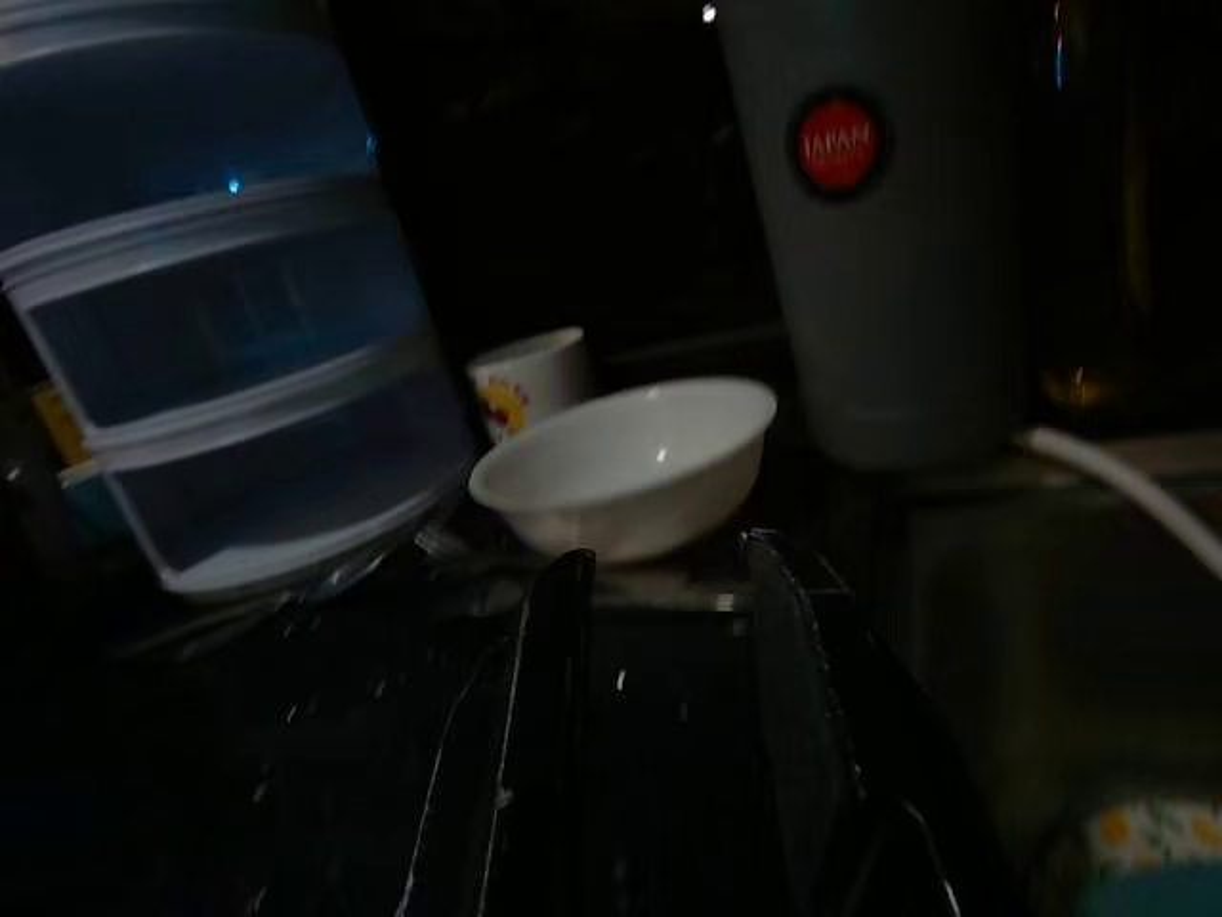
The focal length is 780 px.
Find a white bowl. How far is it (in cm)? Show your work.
Location: (608, 495)
Endpoints: (499, 511), (761, 441)
Apparent span = sqrt((761 - 499)^2 + (511 - 441)^2) = 271 px
True span: about 12.7 cm
Distance from the camera = focal length * true span / apparent span = 780 * 12.7 / 271 = 36.6 cm
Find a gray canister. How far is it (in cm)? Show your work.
Location: (875, 104)
Endpoints: (768, 234), (1016, 234)
Apparent span = 1016 - 768 = 248 px
True span: about 11.2 cm
Distance from the camera = focal length * true span / apparent span = 780 * 11.2 / 248 = 35.2 cm
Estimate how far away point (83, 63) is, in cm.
40.8
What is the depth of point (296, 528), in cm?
50.1
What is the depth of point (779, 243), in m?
0.382
